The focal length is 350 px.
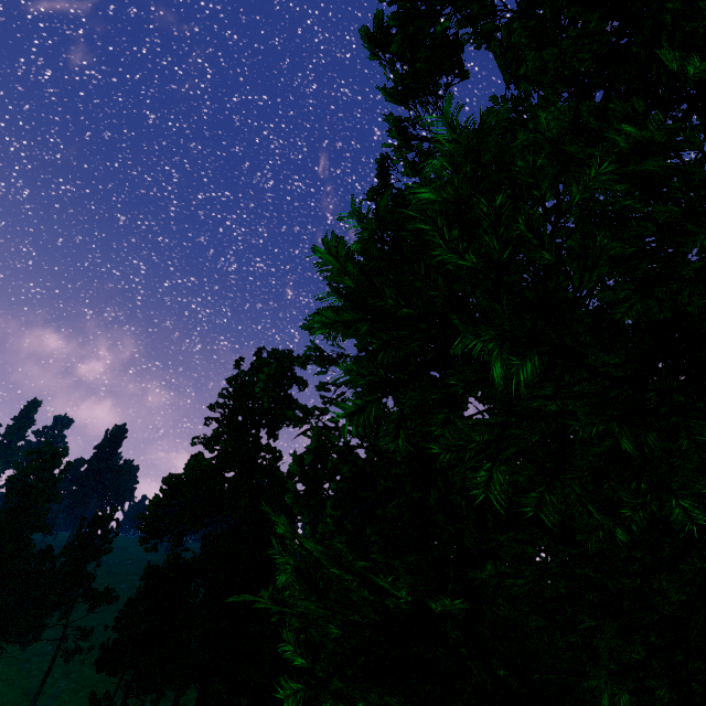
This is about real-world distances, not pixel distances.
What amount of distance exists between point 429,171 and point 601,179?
1227 millimetres

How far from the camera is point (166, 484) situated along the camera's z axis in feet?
115

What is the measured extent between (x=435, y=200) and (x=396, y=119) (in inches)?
408

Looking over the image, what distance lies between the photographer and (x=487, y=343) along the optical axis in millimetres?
1884

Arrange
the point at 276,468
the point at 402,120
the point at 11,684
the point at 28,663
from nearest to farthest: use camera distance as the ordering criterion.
the point at 402,120
the point at 276,468
the point at 11,684
the point at 28,663

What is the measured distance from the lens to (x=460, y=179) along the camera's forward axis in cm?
247

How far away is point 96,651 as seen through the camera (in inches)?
2837

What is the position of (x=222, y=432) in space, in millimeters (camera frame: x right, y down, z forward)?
(-15657, 9579, 42281)

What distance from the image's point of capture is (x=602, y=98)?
67.7 feet

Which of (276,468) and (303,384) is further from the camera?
(303,384)

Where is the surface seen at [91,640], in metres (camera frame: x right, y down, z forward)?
(-55.76, 61.16, 75.12)

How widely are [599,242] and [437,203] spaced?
3.47 ft

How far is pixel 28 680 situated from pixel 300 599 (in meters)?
102

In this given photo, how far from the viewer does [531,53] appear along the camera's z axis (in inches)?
671

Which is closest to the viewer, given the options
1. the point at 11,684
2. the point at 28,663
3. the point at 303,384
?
the point at 303,384

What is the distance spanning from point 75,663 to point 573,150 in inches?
4180

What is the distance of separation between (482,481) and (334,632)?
2252 millimetres

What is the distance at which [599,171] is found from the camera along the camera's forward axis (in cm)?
253

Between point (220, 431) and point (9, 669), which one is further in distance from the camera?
point (9, 669)

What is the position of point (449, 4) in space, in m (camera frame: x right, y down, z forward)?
(2.35, -8.46, 8.58)

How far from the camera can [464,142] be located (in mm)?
2383

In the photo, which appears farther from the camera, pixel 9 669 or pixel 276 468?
pixel 9 669

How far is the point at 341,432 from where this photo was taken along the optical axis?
7742mm
